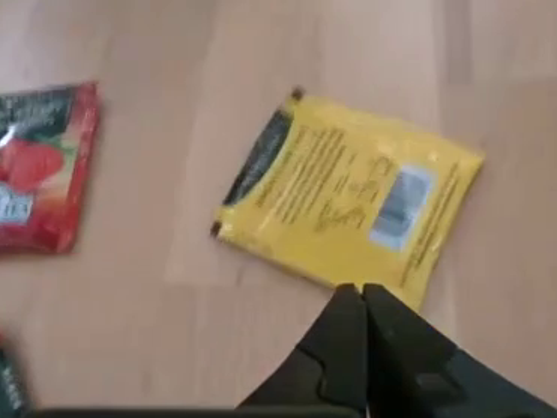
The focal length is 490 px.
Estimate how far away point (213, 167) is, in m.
0.18
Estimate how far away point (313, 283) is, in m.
0.15
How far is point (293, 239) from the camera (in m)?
0.16
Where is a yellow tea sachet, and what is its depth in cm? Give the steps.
Position in the image: (352, 184)
Opposite edges: (249, 153), (445, 237)
Span in the image = √((445 − 249)² + (237 − 153)²) = 213 px
True span ≈ 7.5 cm
Distance = focal length × true span ÷ span in the image = 490 × 7.5 ÷ 213 = 17.3 cm
